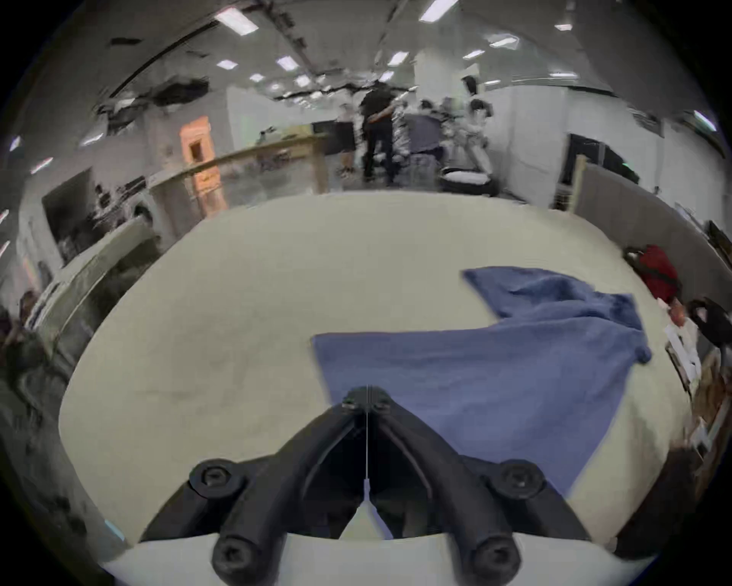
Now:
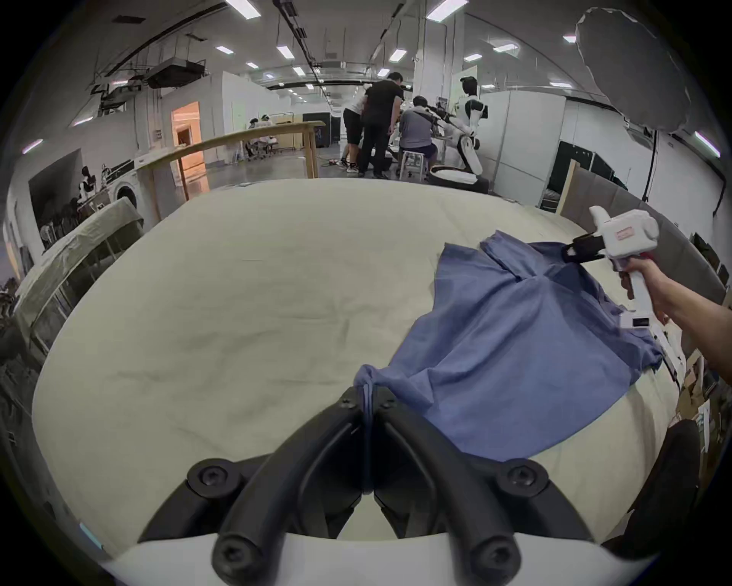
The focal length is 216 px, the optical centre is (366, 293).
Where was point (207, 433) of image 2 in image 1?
[227, 448]
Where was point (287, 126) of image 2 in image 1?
[292, 141]
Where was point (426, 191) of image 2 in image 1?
[434, 200]
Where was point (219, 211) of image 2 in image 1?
[232, 233]
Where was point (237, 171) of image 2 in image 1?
[252, 182]
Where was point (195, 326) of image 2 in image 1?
[214, 352]
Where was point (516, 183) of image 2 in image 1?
[528, 180]
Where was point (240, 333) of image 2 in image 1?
[254, 359]
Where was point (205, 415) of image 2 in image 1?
[225, 433]
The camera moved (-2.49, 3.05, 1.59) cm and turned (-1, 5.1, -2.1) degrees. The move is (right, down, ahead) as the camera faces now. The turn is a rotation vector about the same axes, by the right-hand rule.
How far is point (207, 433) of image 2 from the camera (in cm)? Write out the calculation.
In image 1: (227, 448)
Lens distortion: too large to triangulate
Depth: about 13.5 cm
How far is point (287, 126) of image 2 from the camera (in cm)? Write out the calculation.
In image 1: (292, 141)
Lens distortion: too large to triangulate
Depth: about 116.1 cm
